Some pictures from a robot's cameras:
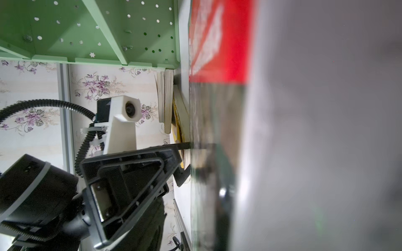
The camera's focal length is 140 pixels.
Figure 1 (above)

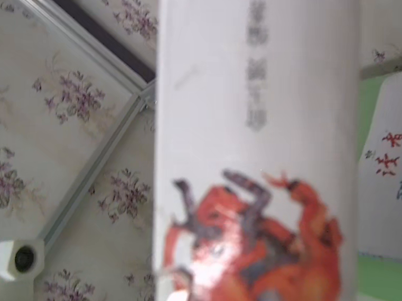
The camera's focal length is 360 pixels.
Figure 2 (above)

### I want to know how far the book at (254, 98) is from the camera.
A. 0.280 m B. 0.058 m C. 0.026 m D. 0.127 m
B

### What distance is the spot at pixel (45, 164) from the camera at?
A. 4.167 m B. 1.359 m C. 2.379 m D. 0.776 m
D

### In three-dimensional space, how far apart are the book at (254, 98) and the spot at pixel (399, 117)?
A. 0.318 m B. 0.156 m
A

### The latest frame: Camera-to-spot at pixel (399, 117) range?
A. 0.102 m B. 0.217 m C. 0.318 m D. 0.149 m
C

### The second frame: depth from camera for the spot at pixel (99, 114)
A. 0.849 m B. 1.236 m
A

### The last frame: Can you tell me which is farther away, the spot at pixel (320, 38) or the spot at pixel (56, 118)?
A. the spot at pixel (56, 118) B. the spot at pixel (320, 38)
A

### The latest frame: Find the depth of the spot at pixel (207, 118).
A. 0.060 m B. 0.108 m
A

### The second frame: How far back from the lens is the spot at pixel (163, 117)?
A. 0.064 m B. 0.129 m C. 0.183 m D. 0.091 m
A

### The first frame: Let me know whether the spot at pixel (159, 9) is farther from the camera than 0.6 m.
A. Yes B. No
B

